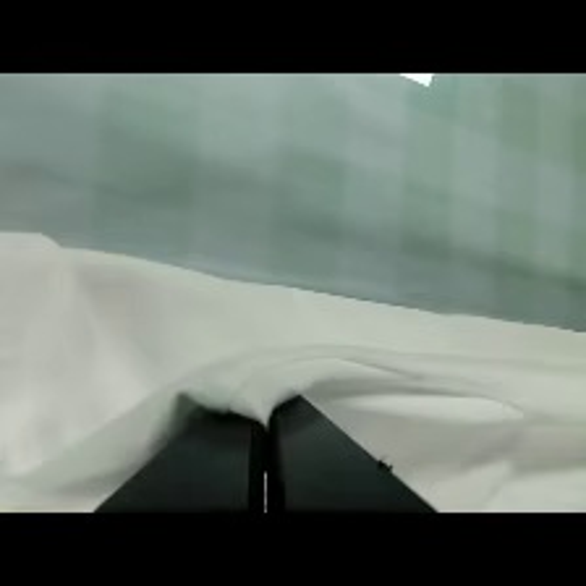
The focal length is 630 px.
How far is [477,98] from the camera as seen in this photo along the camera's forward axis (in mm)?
350

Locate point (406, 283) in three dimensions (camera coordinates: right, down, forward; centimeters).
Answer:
(6.6, -0.9, 30.8)

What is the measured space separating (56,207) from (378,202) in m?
0.152

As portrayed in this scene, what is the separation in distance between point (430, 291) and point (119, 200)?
166mm

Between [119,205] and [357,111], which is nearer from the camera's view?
[119,205]

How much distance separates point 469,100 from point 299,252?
0.151 m

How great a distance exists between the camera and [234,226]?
0.832 feet

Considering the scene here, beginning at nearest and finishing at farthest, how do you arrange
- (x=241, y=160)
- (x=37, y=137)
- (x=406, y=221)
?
1. (x=37, y=137)
2. (x=241, y=160)
3. (x=406, y=221)

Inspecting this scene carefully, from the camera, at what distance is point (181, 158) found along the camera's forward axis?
242 millimetres

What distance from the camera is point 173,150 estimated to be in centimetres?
24.1

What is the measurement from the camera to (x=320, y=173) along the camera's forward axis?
0.921 feet

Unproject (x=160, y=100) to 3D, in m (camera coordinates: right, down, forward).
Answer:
(-0.043, -0.077, 0.239)

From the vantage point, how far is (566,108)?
15.95 inches

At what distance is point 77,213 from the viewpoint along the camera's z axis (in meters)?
0.218

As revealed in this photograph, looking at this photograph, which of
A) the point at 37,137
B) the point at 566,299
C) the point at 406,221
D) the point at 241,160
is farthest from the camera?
the point at 566,299

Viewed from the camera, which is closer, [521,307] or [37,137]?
[37,137]

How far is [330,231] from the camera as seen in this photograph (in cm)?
28.2

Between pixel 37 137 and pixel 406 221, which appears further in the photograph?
pixel 406 221

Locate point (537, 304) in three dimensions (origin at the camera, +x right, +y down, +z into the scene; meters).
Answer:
(0.155, 0.001, 0.369)

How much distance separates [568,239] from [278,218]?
224 millimetres

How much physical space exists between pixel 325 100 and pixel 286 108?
2.3 centimetres

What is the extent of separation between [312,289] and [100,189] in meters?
0.100

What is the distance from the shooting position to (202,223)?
0.804ft
